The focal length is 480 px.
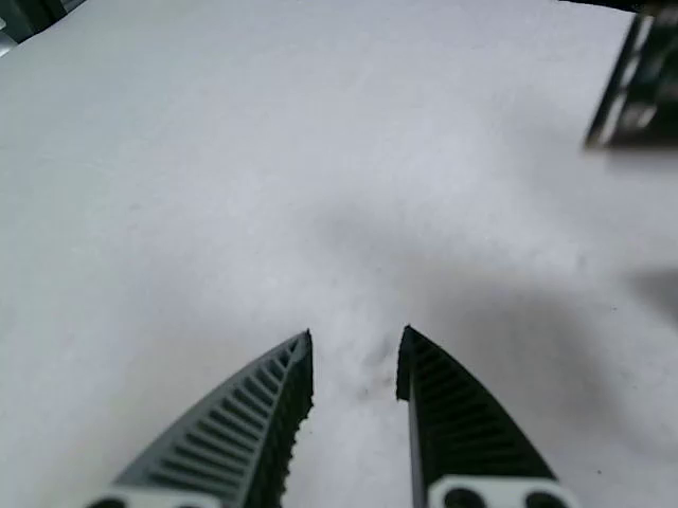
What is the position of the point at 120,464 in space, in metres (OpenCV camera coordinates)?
(-0.089, 0.084, 0.193)

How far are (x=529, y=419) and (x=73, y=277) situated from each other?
22.8 cm

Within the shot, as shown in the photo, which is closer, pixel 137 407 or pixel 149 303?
pixel 137 407

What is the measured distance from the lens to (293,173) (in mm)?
284

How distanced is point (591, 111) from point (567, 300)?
0.144 m

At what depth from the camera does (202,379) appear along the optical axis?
21.1 centimetres

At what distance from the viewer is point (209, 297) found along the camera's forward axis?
0.236 metres

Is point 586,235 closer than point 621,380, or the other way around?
point 621,380

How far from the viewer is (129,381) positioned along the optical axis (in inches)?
8.39

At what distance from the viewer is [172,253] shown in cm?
25.4

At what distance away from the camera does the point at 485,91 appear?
0.318 m

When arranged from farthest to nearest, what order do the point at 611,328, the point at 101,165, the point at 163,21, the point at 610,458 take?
the point at 163,21 > the point at 101,165 > the point at 611,328 > the point at 610,458

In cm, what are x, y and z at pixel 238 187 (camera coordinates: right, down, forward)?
(-5.9, -3.9, 27.9)

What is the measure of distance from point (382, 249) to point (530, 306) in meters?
0.075

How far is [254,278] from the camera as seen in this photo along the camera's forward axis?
0.791 feet

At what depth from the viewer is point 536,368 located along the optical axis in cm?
20.5

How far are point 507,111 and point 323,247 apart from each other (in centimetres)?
15.5
